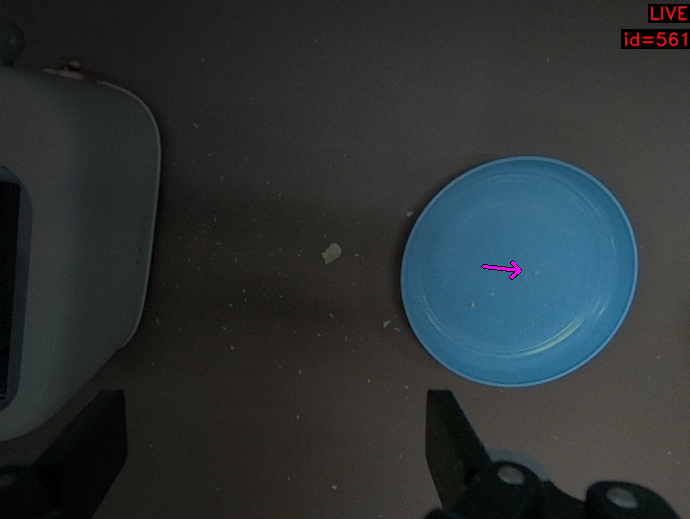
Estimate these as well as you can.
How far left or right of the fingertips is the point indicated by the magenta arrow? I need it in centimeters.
right: 19.2 centimetres
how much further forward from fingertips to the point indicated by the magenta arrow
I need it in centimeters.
28.1 centimetres
